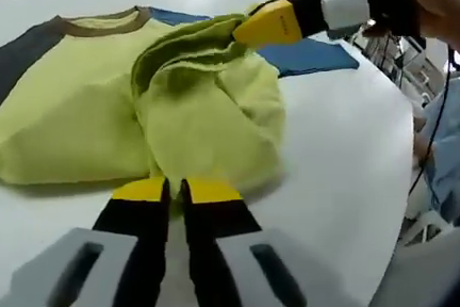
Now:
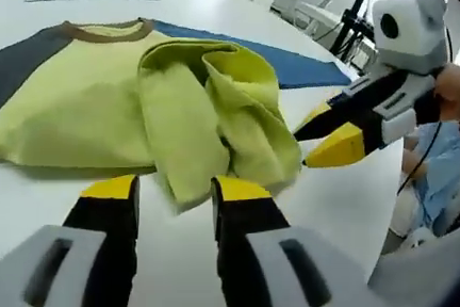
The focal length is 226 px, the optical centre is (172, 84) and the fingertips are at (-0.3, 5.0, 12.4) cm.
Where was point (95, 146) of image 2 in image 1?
[88, 156]
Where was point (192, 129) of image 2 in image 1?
[191, 130]
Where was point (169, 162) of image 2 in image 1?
[167, 169]
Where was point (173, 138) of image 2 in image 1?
[174, 141]
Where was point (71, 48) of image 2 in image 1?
[63, 45]
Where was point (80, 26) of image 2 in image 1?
[71, 20]
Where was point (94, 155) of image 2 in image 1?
[87, 166]
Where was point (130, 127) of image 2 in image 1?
[126, 132]
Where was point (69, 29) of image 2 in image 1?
[60, 24]
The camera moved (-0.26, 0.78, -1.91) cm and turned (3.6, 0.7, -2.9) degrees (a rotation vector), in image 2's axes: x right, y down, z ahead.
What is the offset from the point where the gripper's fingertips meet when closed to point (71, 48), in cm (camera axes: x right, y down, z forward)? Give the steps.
Same point in image 1: (63, 45)
Lens distortion: too large to triangulate
Depth by eye: about 24.3 cm
Right of the camera: about -11.8 cm
Down from the camera: about -4.3 cm
From the fingertips = (right, down, depth) - fingertips = (-11.8, -4.3, 24.3) - (-0.3, 5.0, 12.4) = (-11.5, -9.3, 11.9) cm
Would closing now pinch that exact spot? no
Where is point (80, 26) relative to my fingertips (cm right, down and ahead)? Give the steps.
Same point in image 1: (71, 20)
Lens distortion: too large to triangulate
Depth by eye: about 28.4 cm
Right of the camera: about -12.7 cm
Down from the camera: about -8.1 cm
From the fingertips = (right, down, depth) - fingertips = (-12.7, -8.1, 28.4) - (-0.3, 5.0, 12.4) = (-12.4, -13.1, 16.0) cm
Would closing now pinch that exact spot? no
